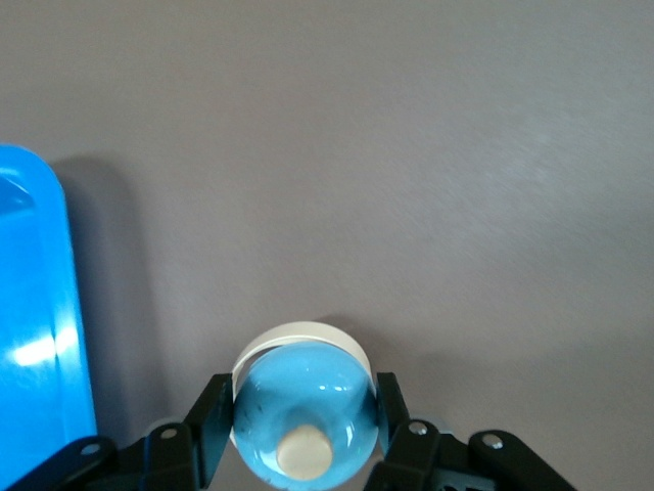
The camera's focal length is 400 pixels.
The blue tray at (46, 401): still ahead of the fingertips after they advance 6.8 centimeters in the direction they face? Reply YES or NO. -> NO
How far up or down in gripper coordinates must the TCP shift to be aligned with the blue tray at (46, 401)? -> Move 2.3 centimeters down.
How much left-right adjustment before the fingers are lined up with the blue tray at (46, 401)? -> Just about 13.4 centimeters to the left.
